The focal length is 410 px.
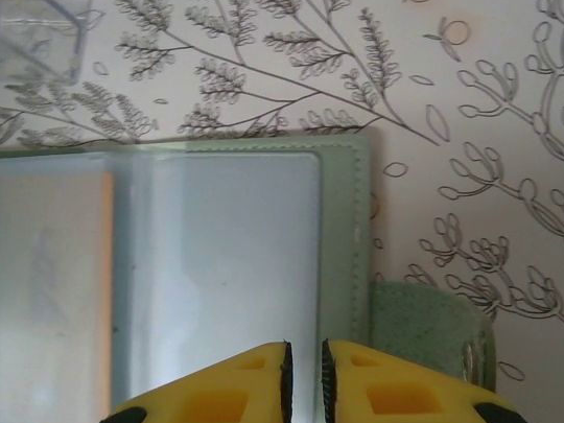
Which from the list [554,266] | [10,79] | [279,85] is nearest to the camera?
[554,266]

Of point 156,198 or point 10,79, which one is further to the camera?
point 10,79

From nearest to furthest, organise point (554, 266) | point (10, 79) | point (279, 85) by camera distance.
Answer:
point (554, 266) → point (279, 85) → point (10, 79)

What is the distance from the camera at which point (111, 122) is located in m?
0.147

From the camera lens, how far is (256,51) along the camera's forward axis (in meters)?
0.129

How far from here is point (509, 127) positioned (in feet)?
0.345

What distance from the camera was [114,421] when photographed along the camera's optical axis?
0.063 meters

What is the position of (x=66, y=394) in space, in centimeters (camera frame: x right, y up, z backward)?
(-7.3, -6.2, -14.1)

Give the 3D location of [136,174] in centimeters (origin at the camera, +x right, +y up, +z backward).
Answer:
(-4.7, 1.2, -13.4)

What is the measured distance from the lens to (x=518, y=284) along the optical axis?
0.342ft

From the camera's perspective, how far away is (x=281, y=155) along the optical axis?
0.122 m

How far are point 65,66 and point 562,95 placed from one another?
164 millimetres

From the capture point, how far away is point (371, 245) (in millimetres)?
117

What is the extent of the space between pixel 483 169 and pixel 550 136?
0.74 inches

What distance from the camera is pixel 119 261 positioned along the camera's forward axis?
135 mm

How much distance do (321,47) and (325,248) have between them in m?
0.061

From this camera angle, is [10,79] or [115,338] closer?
[115,338]

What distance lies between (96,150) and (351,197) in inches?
3.70

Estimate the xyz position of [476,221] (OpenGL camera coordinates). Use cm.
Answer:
(5.3, -0.3, -10.8)

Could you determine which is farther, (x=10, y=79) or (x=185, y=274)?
(x=10, y=79)

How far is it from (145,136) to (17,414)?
0.355 ft

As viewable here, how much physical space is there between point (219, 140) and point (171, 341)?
0.211ft

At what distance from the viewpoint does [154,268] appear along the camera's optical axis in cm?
13.1
